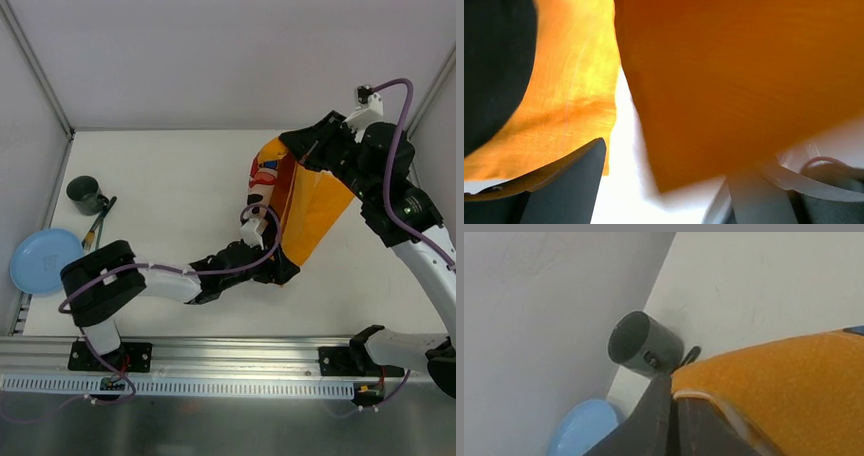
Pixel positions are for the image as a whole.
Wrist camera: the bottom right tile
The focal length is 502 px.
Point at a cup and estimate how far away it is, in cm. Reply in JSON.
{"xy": [644, 347], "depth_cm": 73.4}
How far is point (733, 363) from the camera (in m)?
0.154
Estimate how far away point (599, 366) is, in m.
0.954
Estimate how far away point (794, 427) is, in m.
0.147
